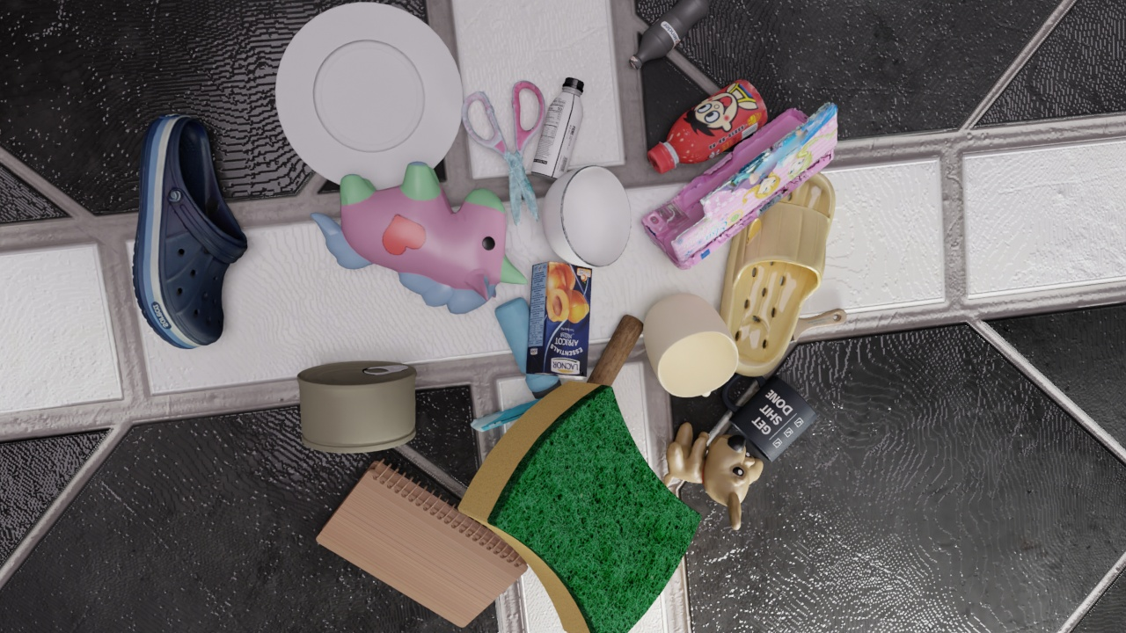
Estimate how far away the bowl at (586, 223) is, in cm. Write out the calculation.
Edge pixels: (588, 166), (587, 267)
True span ~ 11.6 cm
Apparent span = sqrt((588 - 587)**2 + (267 - 166)**2) = 101 px
Focal length ~ 810 px
Distance from the camera = focal length * true span / apparent span = 810 * 11.6 / 101 = 93.0 cm
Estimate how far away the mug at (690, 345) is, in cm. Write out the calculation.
Edge pixels: (689, 293), (689, 397)
True span ~ 12.2 cm
Apparent span = 397 - 293 = 104 px
Distance from the camera = focal length * true span / apparent span = 810 * 12.2 / 104 = 95.0 cm
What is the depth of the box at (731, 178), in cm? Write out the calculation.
Edge pixels: (656, 244), (837, 108)
True span ~ 25.4 cm
Apparent span = sqrt((837 - 656)**2 + (244 - 108)**2) = 226 px
Distance from the camera = focal length * true span / apparent span = 810 * 25.4 / 226 = 91.0 cm
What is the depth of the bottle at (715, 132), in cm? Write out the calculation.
Edge pixels: (651, 163), (761, 97)
True span ~ 14.9 cm
Apparent span = sqrt((761 - 651)**2 + (163 - 97)**2) = 128 px
Distance from the camera = focal length * true span / apparent span = 810 * 14.9 / 128 = 94.3 cm
